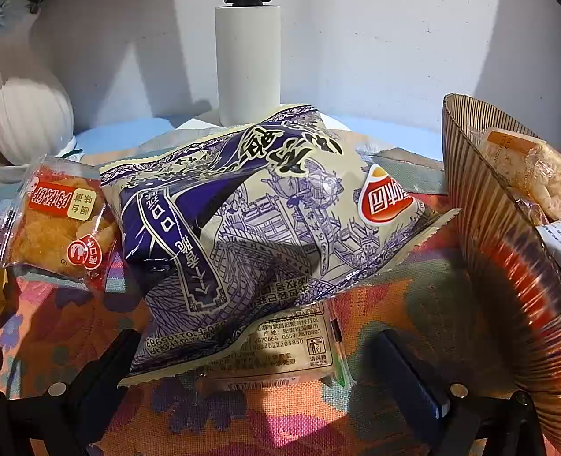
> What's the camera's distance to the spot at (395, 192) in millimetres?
73
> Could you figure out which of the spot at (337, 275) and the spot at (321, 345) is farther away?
spot at (321, 345)
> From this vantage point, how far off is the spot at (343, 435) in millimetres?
79
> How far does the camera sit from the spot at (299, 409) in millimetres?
85
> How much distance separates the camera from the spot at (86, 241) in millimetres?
102
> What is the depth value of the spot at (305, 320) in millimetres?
93
